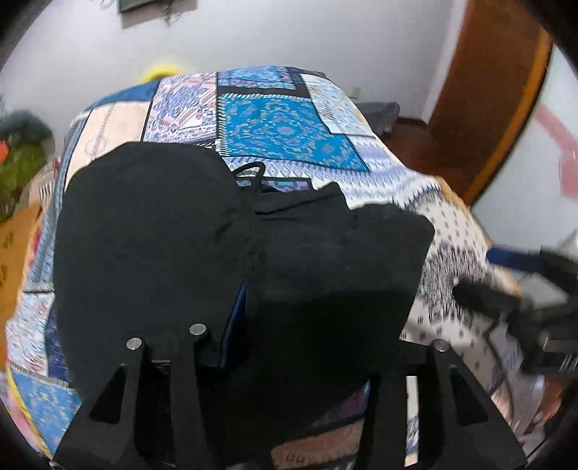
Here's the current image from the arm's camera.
How far back from the lens is pixel x=330, y=45? Round it. -> The camera is 98 cm from pixel x=330, y=45.
How far into the scene is pixel x=162, y=96, counting from the camera? Round it. -> Roughly 40 cm.
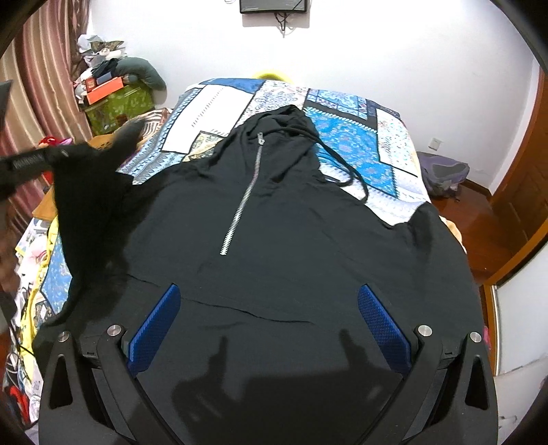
How far back from the lens is pixel x=200, y=177? Round it. -> The camera is 33 cm from pixel x=200, y=177.
How far into the scene is pixel x=204, y=161, counting from the camera? Round it. -> Roughly 34 cm.
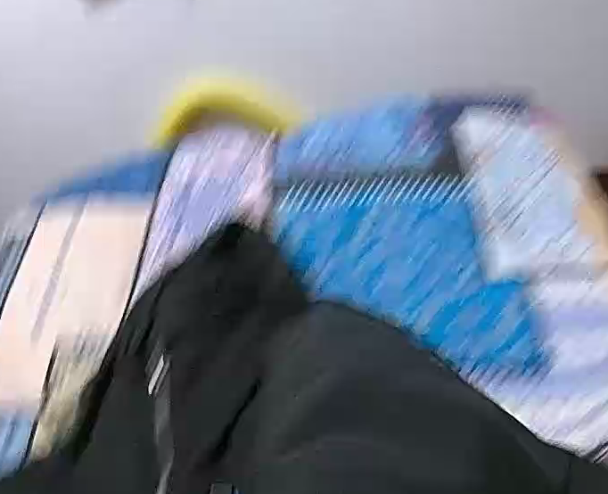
How far back from the lens is pixel x=338, y=264? Round it. -> The camera is 57 cm from pixel x=338, y=264.
How far into the scene is pixel x=512, y=287, counting from the camera? Round it. -> Roughly 49 cm.
